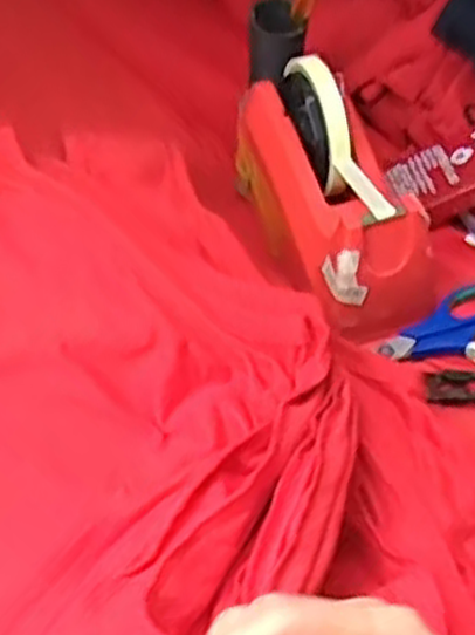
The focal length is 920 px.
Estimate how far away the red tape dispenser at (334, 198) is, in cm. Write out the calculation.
Edges: (251, 83), (411, 322)
Actual size ≈ 18.4 cm
Size in pixels = √((411 - 251)² + (322 - 83)²) = 288 px
Distance = focal length × actual size / size in pixels = 920 × 18.4 / 288 = 58.8 cm
